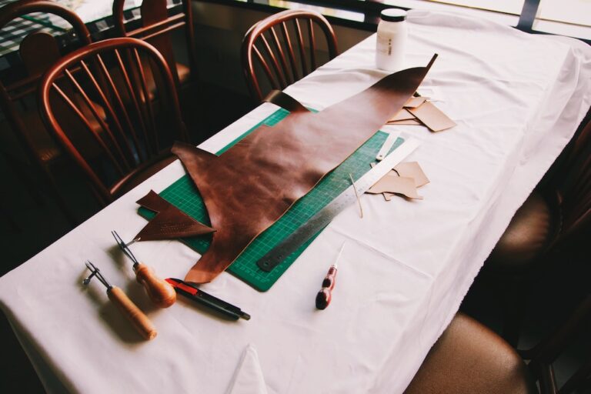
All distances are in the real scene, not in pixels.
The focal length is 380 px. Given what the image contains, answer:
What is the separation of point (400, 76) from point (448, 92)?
142mm

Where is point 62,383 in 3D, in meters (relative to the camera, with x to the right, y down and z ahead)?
(-0.34, 0.27, 0.55)

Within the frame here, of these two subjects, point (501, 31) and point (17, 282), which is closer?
point (17, 282)

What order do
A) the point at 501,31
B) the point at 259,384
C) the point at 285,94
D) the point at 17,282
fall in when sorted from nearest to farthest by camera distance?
1. the point at 259,384
2. the point at 17,282
3. the point at 285,94
4. the point at 501,31

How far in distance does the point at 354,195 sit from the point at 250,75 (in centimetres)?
67

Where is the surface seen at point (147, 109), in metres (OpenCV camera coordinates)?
(-0.50, -0.29, 1.29)

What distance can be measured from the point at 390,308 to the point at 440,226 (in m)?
0.21

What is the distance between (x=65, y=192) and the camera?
1983 millimetres

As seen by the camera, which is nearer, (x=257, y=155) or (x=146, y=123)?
(x=257, y=155)

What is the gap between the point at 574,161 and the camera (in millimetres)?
1134

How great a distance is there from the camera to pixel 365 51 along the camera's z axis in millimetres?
1311

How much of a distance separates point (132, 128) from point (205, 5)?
1451 mm

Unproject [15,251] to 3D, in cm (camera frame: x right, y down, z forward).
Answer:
(-125, 24, 171)

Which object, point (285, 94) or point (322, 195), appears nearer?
point (322, 195)

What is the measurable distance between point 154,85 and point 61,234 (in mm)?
814

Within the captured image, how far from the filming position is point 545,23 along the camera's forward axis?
1.52m

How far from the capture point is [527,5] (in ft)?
4.83

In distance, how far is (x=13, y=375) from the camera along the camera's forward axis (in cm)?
130

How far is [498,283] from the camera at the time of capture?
42.4 inches

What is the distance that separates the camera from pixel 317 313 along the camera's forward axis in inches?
23.3

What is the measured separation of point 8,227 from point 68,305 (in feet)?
5.19

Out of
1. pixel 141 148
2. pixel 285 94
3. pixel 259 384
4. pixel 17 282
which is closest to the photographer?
pixel 259 384

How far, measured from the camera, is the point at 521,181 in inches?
39.6
